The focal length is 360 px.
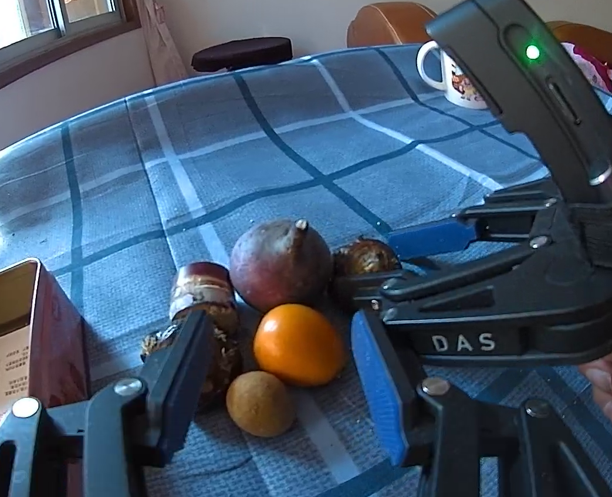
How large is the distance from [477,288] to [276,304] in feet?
0.302

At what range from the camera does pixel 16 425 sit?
5.3 cm

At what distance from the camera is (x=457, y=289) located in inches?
4.28

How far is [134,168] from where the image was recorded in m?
0.307

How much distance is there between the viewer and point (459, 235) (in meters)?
0.175

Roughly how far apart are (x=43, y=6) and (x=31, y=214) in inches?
64.42

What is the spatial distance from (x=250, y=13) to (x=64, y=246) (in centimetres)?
236.1

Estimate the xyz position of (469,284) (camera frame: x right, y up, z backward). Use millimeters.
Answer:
(57, -13, -115)

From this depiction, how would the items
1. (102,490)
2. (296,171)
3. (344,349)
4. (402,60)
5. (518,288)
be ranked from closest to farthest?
1. (102,490)
2. (518,288)
3. (344,349)
4. (296,171)
5. (402,60)

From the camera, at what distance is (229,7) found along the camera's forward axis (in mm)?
1969

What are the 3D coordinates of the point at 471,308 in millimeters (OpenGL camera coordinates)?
(50, -19, -100)

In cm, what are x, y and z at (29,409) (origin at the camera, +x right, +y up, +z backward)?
(-6.3, -3.9, -5.9)

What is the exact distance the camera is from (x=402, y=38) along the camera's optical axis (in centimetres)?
113.4

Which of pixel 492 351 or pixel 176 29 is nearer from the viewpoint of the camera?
pixel 492 351

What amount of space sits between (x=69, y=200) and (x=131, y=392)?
0.941 feet

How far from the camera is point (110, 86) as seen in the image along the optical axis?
1.571m

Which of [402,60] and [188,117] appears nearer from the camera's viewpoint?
[188,117]

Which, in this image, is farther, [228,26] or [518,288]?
[228,26]

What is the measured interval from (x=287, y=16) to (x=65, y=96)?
5.023 feet

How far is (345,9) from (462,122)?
2.159 meters

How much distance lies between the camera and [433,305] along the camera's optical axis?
10.8 cm

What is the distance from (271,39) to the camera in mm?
1906

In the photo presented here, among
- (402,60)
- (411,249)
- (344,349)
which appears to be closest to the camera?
(344,349)
